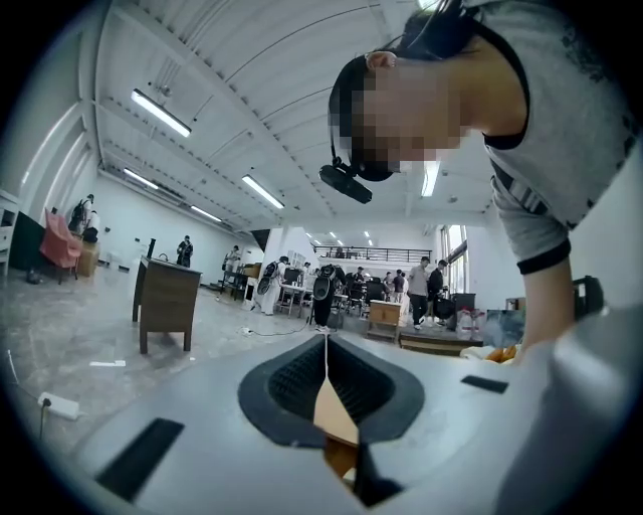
Q1. Any idea how far the spot at x=257, y=177 is from the spot at x=229, y=223 in metres? Digits only.
A1. 3.2

Q2. Give the 3D distance separating the spot at x=251, y=212 and the spot at x=247, y=252. Answer in metres. Digits only.
A2. 2.0

Q3. what depth is the spot at x=247, y=252 at
Answer in metres. Digits only.
A3. 5.8

Q4. So how far away from us is the spot at x=257, y=177 in this picture in metres? Digits only.
A4. 2.9

Q5. does the spot at x=351, y=312 sit further than 2 m away from the lens
(Y/N)
A5. Y

Q6. Measure the straight-line distance from the spot at x=351, y=312 to the spot at x=407, y=346. Answer in metres. Digits only.
A6. 2.1

Q7. Camera-wise, the spot at x=203, y=317 or the spot at x=251, y=212, which is closer?
A7. spot at x=203, y=317

Q8. What's the depth to the spot at x=229, y=223 in metres? Digits only.
A8. 5.2

